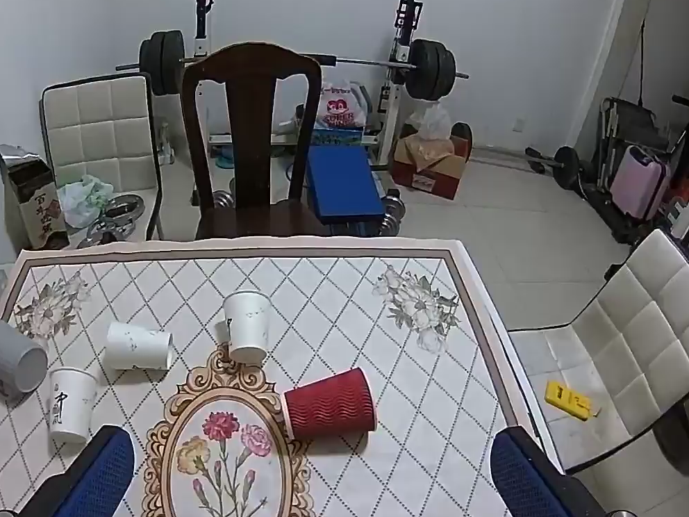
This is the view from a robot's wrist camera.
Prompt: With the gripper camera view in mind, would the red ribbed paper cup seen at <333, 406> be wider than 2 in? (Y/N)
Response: Y

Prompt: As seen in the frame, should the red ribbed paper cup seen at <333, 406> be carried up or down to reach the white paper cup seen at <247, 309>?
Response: Up

